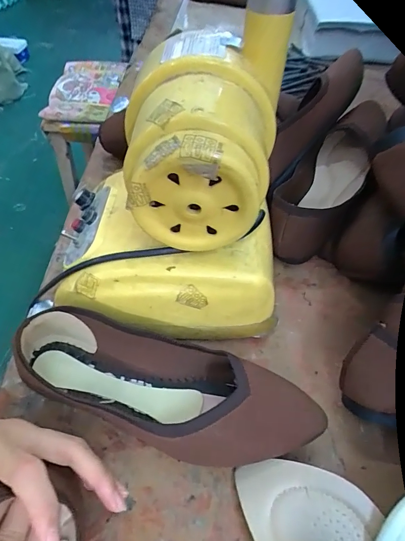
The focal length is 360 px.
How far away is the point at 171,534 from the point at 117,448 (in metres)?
0.071

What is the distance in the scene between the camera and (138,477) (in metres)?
0.276

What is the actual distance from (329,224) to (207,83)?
19.2 cm

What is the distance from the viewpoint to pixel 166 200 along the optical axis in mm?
252

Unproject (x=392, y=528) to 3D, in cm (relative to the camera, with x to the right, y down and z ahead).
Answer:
(12.1, 16.4, 23.2)

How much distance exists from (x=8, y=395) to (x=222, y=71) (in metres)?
0.311

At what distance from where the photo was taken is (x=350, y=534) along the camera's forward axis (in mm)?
240

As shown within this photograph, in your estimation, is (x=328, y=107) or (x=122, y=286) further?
(x=328, y=107)

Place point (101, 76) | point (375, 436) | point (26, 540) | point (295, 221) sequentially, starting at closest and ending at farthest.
point (26, 540) < point (375, 436) < point (295, 221) < point (101, 76)

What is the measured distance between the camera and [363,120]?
0.463 m

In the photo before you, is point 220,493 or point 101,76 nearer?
point 220,493

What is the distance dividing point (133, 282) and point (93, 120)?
79.6 centimetres

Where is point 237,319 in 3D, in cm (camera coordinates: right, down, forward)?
(3.2, 4.4, 32.9)

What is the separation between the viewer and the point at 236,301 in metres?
0.312

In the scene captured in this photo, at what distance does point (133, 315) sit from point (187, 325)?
0.164ft

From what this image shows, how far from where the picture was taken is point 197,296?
0.308 meters

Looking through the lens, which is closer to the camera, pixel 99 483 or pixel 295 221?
pixel 99 483

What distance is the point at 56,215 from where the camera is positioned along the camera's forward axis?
151.5 centimetres

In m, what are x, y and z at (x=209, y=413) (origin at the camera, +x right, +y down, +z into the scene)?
(0.005, 0.104, 0.264)

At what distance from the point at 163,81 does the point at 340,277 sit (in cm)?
27.0

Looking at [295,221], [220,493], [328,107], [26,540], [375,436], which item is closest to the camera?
[26,540]

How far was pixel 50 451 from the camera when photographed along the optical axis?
0.238m

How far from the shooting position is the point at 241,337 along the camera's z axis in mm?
348
